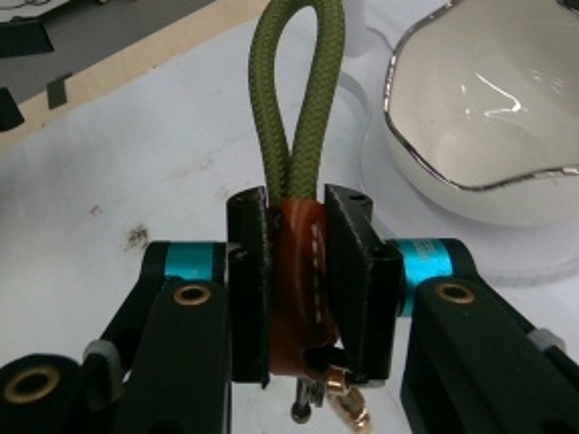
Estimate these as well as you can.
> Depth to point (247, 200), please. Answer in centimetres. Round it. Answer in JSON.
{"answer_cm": 10}
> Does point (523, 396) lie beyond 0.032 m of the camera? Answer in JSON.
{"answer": true}
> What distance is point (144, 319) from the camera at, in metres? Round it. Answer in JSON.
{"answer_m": 0.07}
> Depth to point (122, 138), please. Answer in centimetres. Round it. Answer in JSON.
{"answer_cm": 38}
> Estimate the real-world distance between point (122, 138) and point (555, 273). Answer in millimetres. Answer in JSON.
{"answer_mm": 336}
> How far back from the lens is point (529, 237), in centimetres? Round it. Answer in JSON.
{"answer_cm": 27}
